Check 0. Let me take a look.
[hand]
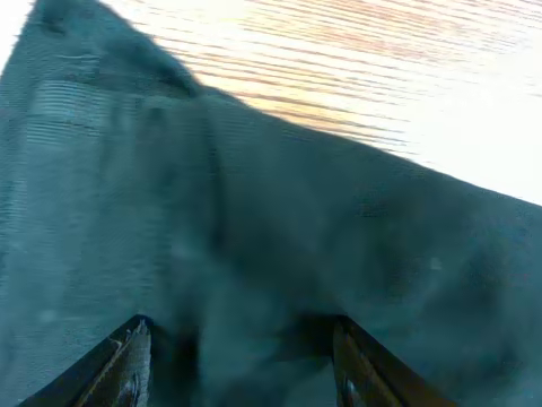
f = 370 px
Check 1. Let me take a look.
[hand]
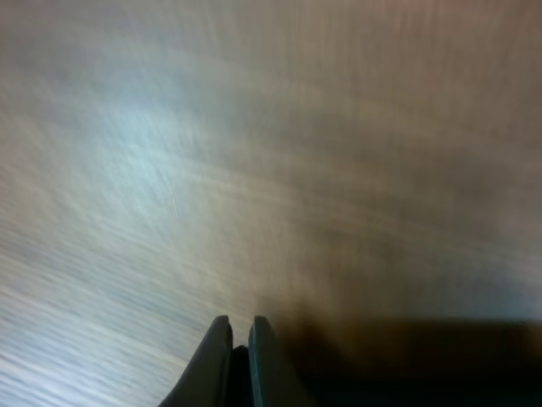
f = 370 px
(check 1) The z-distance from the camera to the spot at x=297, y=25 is 13.4 cm.
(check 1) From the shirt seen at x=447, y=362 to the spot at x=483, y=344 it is 1.4 cm.
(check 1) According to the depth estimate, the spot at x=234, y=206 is 13.3 cm from the camera.
